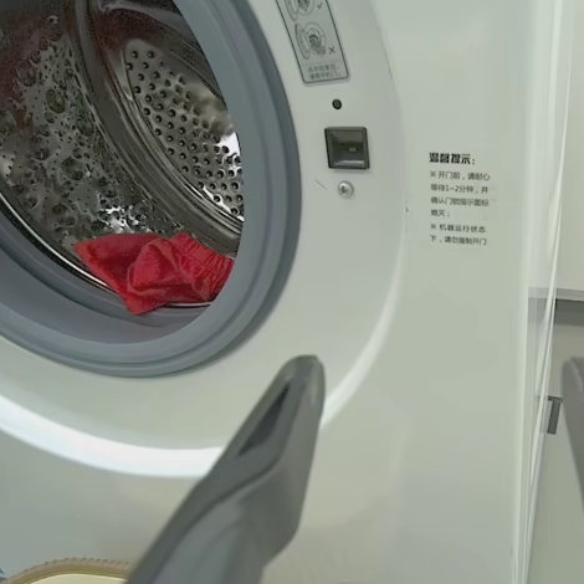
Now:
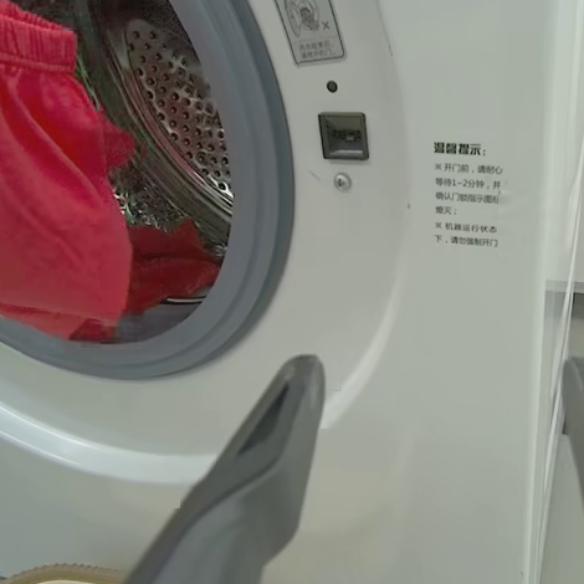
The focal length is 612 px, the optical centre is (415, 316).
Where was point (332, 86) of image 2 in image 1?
[337, 103]
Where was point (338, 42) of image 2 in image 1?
[343, 65]
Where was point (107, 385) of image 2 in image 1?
[118, 384]
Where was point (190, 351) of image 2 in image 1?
[200, 348]
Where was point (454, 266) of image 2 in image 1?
[447, 264]
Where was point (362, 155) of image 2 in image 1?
[363, 165]
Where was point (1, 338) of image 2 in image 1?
[16, 341]
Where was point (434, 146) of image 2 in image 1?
[429, 155]
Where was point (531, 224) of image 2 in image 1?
[515, 225]
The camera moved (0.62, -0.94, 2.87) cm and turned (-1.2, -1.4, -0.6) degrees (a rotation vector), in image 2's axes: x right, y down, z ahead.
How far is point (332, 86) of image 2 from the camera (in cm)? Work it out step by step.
Match in image 1: (337, 103)
Lens distortion: small
With the camera's turn undone = (337, 103) rotated by (1.2, 1.4, 0.6) degrees = (354, 88)
Shift in x = 354 - 332 = 22 px
Pixels from centre = 354 - 415 = -61 px
Depth = (focal length * move right - pixels from centre * move ahead) / shift = (612 * 0.62 - (-61) * 2.87) / 22 = (379.44 - (-175.07)) / 22 = 554.51 / 22 = 25.2 cm
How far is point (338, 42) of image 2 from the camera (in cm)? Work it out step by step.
Match in image 1: (343, 65)
Lens distortion: small
With the camera's turn undone = (343, 65) rotated by (1.2, 1.4, 0.6) degrees = (360, 50)
Shift in x = 360 - 338 = 22 px
Pixels from centre = 360 - 415 = -55 px
Depth = (focal length * move right - pixels from centre * move ahead) / shift = (612 * 0.62 - (-55) * 2.87) / 22 = (379.44 - (-157.85)) / 22 = 537.29 / 22 = 24.4 cm
